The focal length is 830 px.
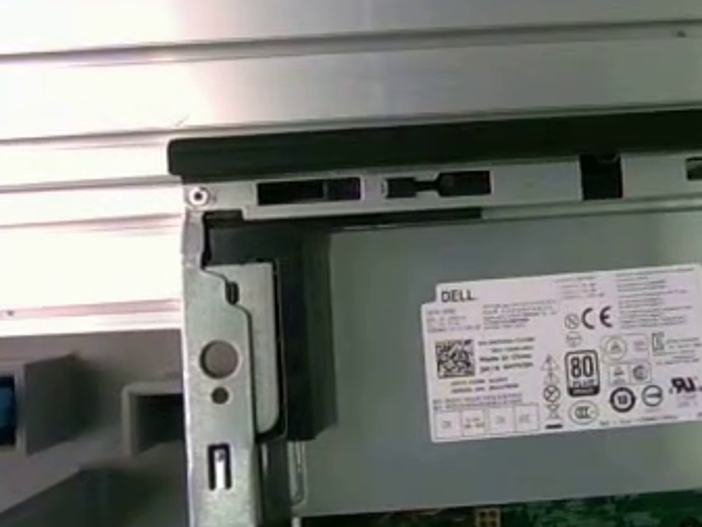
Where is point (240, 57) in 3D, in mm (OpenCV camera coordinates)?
(-50, -96, 393)

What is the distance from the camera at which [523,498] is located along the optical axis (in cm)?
21.8

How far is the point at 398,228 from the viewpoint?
0.731 ft

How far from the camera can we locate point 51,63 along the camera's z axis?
404 millimetres

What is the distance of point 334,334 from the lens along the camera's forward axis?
225 mm

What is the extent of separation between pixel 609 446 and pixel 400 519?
16.5 centimetres

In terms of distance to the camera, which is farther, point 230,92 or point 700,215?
point 230,92

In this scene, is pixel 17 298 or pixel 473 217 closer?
pixel 473 217

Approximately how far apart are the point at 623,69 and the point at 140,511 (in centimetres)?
30.0

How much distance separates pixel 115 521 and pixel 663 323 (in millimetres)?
278

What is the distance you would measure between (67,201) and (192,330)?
0.698ft

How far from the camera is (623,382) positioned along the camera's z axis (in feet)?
0.71

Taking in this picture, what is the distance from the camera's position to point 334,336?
22.5cm

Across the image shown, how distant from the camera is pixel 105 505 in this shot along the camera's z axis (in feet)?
1.28

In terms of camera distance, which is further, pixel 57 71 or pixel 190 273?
pixel 57 71

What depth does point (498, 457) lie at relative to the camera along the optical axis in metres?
0.22

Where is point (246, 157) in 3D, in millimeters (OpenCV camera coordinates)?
(-26, -27, 217)

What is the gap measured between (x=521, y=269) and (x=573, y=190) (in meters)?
0.03

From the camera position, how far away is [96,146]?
40.1 centimetres

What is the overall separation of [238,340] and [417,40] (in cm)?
21.7

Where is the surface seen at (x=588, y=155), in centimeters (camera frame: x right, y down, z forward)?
(6.1, -2.8, 20.7)
